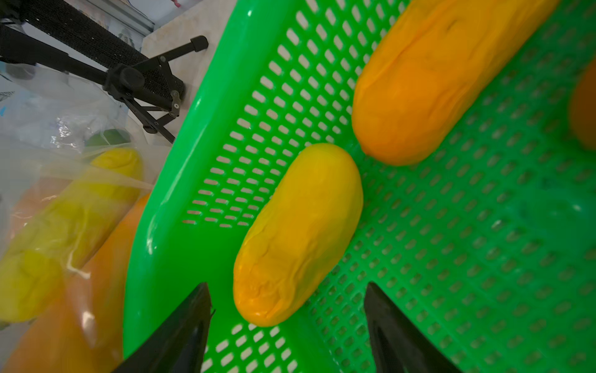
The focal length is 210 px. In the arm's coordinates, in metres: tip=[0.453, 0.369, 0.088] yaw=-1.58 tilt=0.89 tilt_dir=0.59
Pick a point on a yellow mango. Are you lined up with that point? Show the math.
Yellow mango: at (301, 232)
Spot straight below the gripper: (343, 275)
Error right in the picture ≈ -0.002 m
Error up in the picture ≈ 0.027 m
Picture right, in the arm's axes = (cos(yaw), sin(yaw)) = (cos(-1.58), sin(-1.58)) = (-0.009, -1.000)
Picture up, in the arm's axes = (-sin(yaw), cos(yaw)) = (1.000, -0.009)
Move = error right × picture right + error up × picture up = -0.002 × (-0.009, -1.000) + 0.027 × (1.000, -0.009) = (0.027, 0.002) m
Goal = tip + move = (0.453, 0.369) + (0.027, 0.002) = (0.480, 0.371) m
Length of the move = √(0.027² + 0.002²) = 0.027 m
Lined up (within 0.02 m)? 0.027 ≥ 0.02, so no
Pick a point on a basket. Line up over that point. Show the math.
Basket: at (475, 240)
Spot straight below the gripper: (343, 275)
Error right in the picture ≈ 0.074 m
Error up in the picture ≈ 0.025 m
Picture right, in the arm's axes = (cos(yaw), sin(yaw)) = (cos(-1.58), sin(-1.58)) = (-0.009, -1.000)
Picture up, in the arm's axes = (-sin(yaw), cos(yaw)) = (1.000, -0.009)
Move = error right × picture right + error up × picture up = 0.074 × (-0.009, -1.000) + 0.025 × (1.000, -0.009) = (0.024, -0.074) m
Goal = tip + move = (0.453, 0.369) + (0.024, -0.074) = (0.477, 0.295) m
Length of the move = √(0.024² + (-0.074)²) = 0.078 m
Lined up before the move (within 0.02 m)? 0.078 ≥ 0.02, so no
